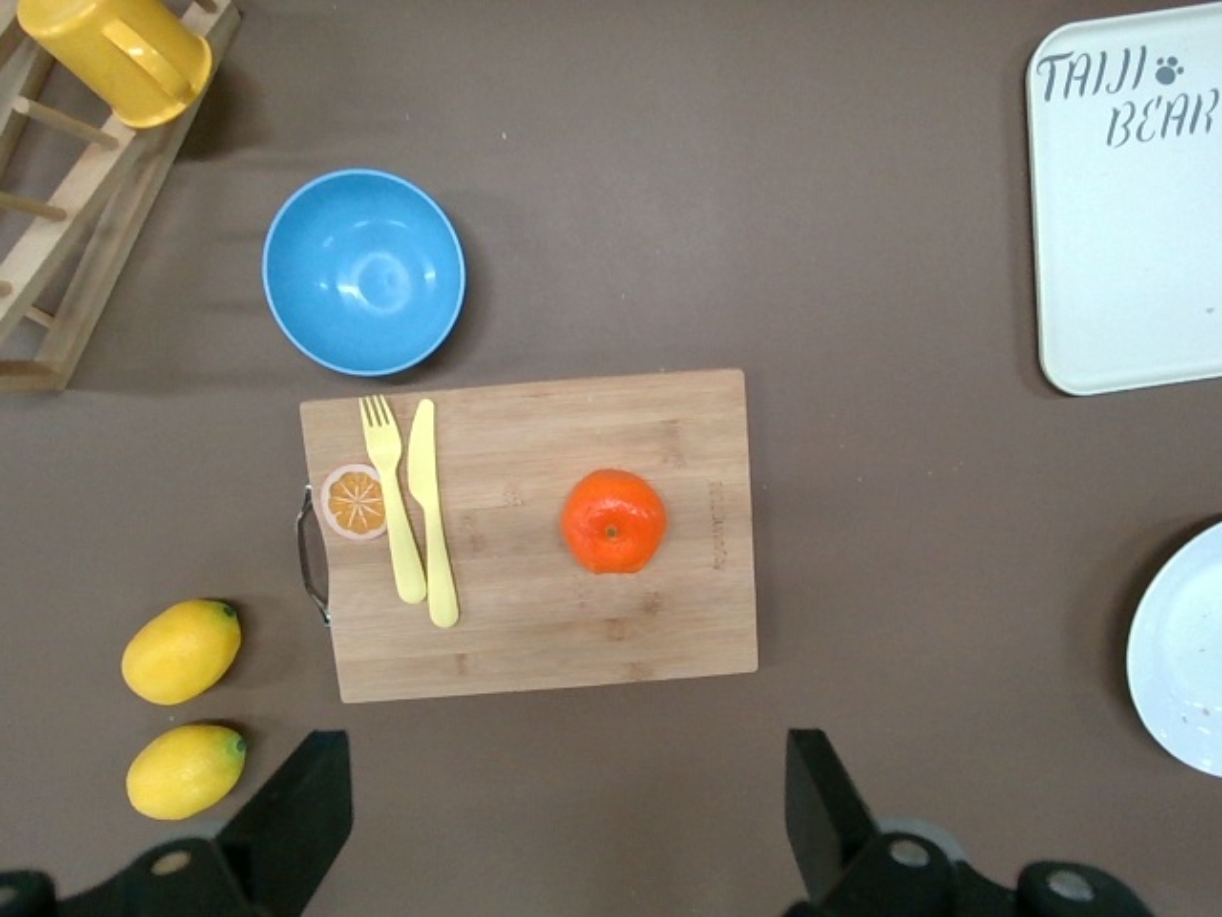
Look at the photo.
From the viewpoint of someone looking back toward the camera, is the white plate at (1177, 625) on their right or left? left
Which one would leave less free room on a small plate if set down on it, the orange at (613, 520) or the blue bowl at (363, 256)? the blue bowl
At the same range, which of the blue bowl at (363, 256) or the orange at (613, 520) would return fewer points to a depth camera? the orange
